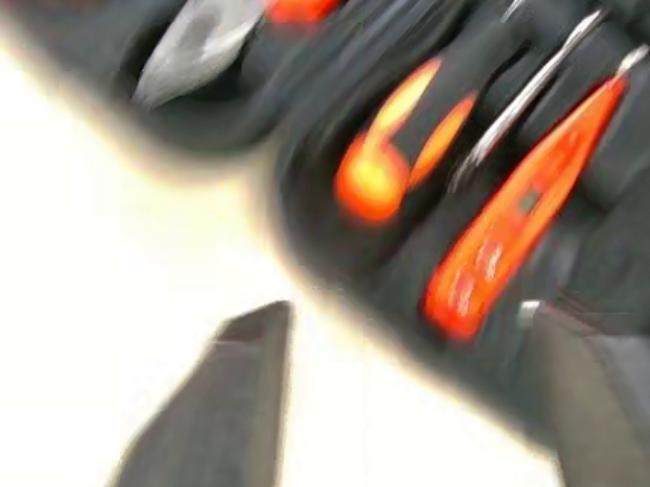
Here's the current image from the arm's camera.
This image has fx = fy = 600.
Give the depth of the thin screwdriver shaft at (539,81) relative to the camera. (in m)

0.192 metres

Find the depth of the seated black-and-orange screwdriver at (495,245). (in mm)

169 millimetres

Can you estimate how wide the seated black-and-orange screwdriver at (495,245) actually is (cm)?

1.8 centimetres

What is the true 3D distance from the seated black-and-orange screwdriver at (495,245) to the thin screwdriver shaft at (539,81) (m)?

0.063 metres

